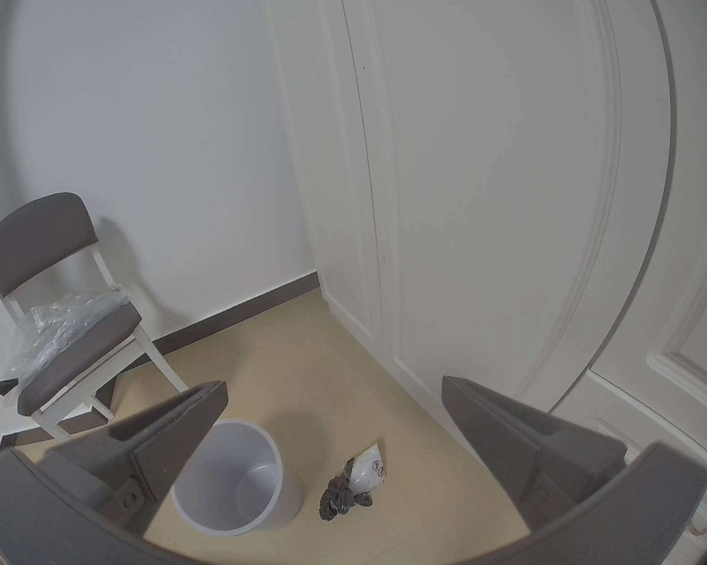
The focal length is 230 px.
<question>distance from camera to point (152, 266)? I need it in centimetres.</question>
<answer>around 70.0 cm</answer>
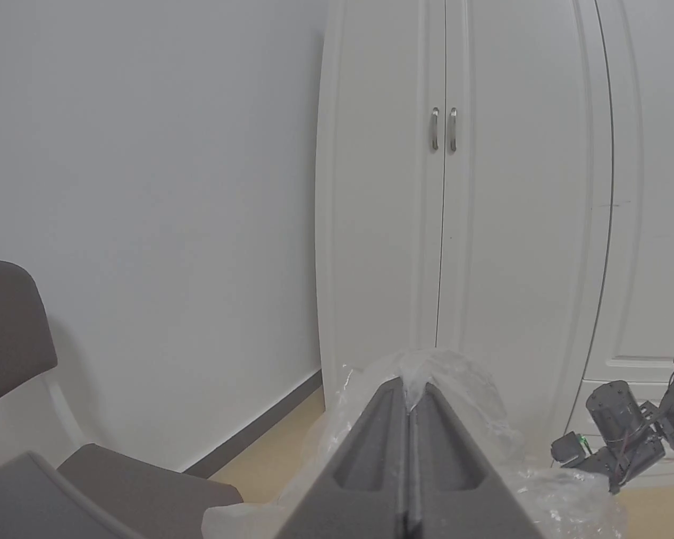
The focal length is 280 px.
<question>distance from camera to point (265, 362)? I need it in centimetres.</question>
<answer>around 103.0 cm</answer>
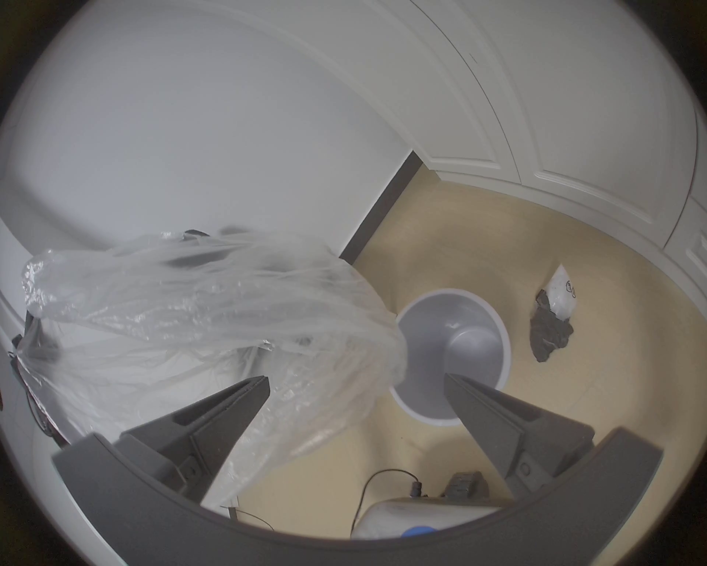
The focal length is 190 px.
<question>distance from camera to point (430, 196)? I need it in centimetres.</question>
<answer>around 75.4 cm</answer>
